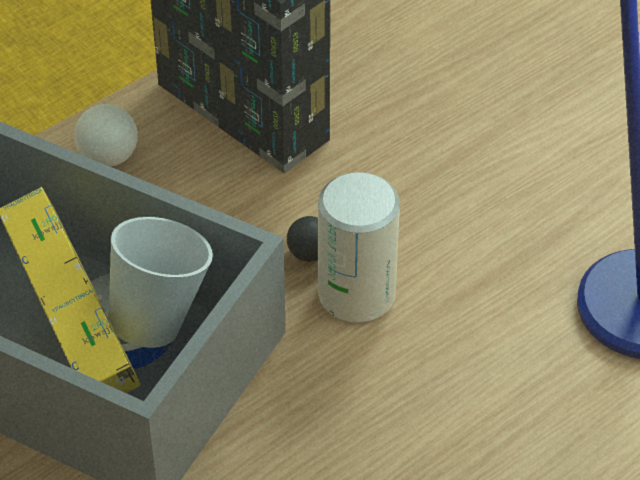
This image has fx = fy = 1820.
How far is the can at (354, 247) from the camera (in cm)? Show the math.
Physical span ≈ 6.5 cm
Endpoints: (318, 247), (397, 247)
Span in pixels = 397 - 318 = 79 px
Depth = focal length · physical span / span in pixels = 1820 · 6.5 / 79 = 149.7 cm
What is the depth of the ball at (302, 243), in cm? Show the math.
Physical span ≈ 3.7 cm
Endpoints: (302, 217), (302, 260)
Span in pixels = 260 - 217 = 43 px
Depth = focal length · physical span / span in pixels = 1820 · 3.7 / 43 = 156.6 cm
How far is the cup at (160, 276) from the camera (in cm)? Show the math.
Physical span ≈ 10.3 cm
Endpoints: (157, 346), (163, 218)
Span in pixels = √((163 - 157)² + (346 - 218)²) = 128 px
Depth = focal length · physical span / span in pixels = 1820 · 10.3 / 128 = 146.5 cm
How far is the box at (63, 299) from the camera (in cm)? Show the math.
Physical span ≈ 4.2 cm
Endpoints: (44, 309), (91, 286)
Span in pixels = √((91 - 44)² + (309 - 286)²) = 52 px
Depth = focal length · physical span / span in pixels = 1820 · 4.2 / 52 = 147.0 cm
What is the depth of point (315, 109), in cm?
162.7
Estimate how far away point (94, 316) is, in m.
1.421
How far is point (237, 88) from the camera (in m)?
1.622
